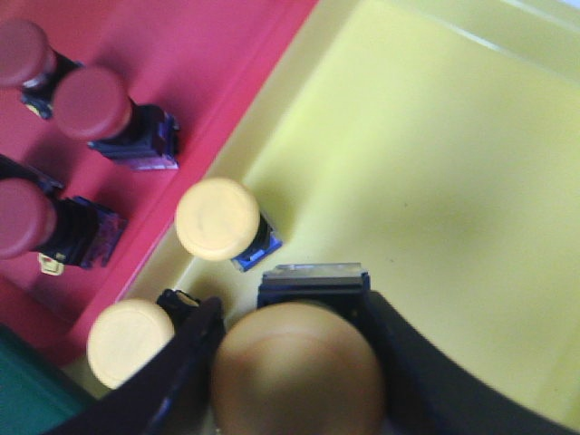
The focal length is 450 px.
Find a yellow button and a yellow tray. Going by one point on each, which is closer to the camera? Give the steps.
Yellow button: at (218, 210), depth ≈ 19.9 cm
Yellow tray: at (405, 145), depth ≈ 26.9 cm
Depths: 19.9 < 26.9
Closer to the camera: yellow button
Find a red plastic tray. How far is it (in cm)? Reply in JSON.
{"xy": [196, 58], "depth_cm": 29.6}
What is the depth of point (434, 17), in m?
0.280
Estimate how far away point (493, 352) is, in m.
0.241
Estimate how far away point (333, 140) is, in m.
0.276
